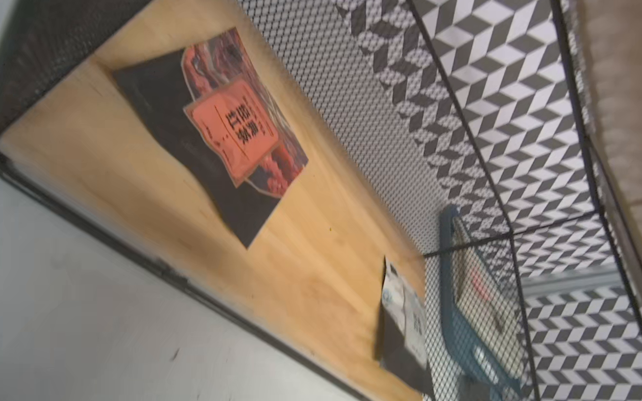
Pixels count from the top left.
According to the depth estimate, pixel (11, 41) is 0.070m from the camera.
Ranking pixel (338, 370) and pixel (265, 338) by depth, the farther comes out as pixel (338, 370).
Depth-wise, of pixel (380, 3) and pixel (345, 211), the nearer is pixel (345, 211).
